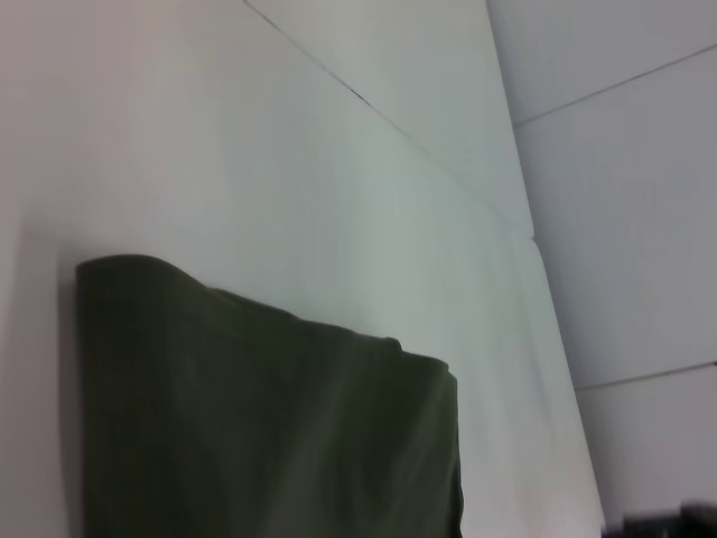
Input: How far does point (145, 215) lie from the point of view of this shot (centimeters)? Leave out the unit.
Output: 30
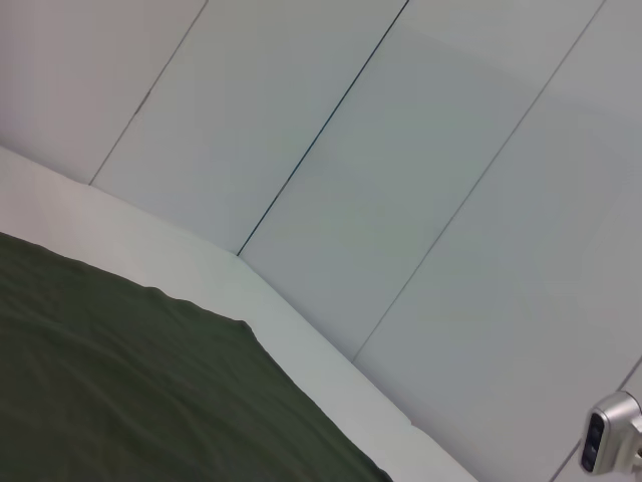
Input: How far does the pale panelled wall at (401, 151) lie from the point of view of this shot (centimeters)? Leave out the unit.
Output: 118
